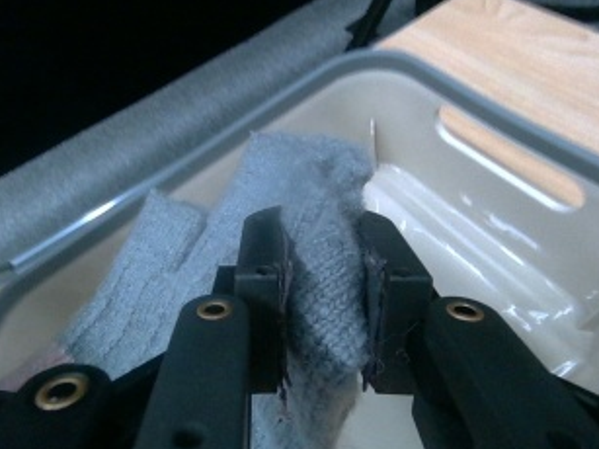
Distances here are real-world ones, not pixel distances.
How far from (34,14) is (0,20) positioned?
2.8 centimetres

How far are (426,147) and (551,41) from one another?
17.6 centimetres

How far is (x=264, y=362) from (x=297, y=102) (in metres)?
0.188

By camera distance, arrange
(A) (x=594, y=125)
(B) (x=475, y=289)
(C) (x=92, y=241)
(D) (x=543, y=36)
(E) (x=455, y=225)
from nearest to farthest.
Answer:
(C) (x=92, y=241), (B) (x=475, y=289), (E) (x=455, y=225), (A) (x=594, y=125), (D) (x=543, y=36)

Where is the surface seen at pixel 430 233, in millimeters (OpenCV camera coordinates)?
(80, 5, 268)

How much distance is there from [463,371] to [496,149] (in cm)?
18.9

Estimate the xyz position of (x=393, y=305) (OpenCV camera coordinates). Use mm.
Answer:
(16, 14, 75)

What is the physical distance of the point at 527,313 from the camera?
0.768 ft

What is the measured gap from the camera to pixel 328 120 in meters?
0.259

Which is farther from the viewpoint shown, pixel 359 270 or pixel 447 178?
pixel 447 178

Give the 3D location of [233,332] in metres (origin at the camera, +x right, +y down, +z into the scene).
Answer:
(-0.010, 0.016, 0.064)

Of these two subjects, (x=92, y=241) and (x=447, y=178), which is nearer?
(x=92, y=241)

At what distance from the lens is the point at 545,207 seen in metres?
0.212

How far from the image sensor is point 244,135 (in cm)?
23.0

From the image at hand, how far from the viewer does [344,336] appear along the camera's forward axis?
79 mm

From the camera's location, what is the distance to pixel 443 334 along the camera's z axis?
6.6cm

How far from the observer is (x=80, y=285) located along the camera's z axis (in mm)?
217

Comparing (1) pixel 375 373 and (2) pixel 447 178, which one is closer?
(1) pixel 375 373

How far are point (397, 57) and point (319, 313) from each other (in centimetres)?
19.5

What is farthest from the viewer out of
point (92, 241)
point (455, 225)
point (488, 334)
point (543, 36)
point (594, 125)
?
point (543, 36)

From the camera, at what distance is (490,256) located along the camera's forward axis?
252 millimetres

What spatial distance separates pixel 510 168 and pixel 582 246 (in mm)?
49

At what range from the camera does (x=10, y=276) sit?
0.658ft
